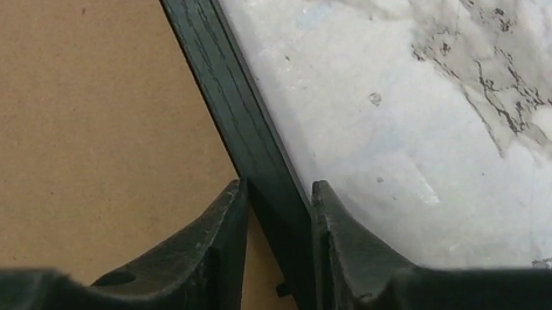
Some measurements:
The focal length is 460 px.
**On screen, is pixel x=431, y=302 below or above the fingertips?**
below

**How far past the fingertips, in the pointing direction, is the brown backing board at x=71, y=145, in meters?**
~0.019 m

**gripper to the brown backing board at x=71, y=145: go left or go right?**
left

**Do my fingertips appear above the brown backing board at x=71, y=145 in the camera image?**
no

